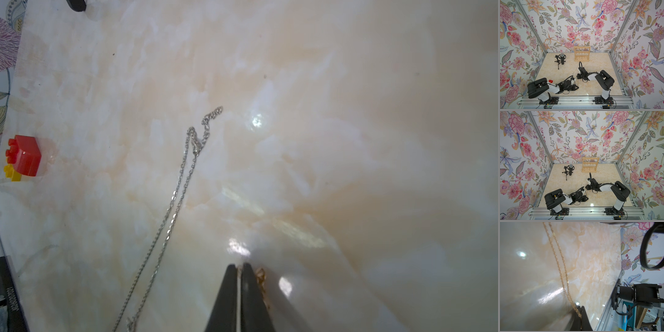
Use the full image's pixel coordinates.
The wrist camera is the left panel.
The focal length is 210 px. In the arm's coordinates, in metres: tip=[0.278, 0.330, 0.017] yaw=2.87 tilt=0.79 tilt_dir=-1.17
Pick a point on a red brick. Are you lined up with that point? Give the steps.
Red brick: at (25, 158)
Going straight down, the gripper lands at: (245, 274)
Offset right in the picture: about -0.319 m
Offset up in the picture: about 0.073 m
Picture right, in the arm's axes = (cos(yaw), sin(yaw)) = (cos(2.87), sin(2.87)) = (-0.963, 0.268)
Picture up, in the arm's axes = (-sin(yaw), cos(yaw)) = (-0.268, -0.963)
Move = offset right * picture right + offset up * picture up = -0.319 * (-0.963, 0.268) + 0.073 * (-0.268, -0.963) = (0.288, -0.156) m
Target = tip + move = (0.278, 0.330) + (0.288, -0.156) = (0.566, 0.174) m
Distance to move = sqrt(0.288^2 + (-0.156)^2) = 0.328 m
Lined up (within 0.02 m)? 0.328 >= 0.02, so no
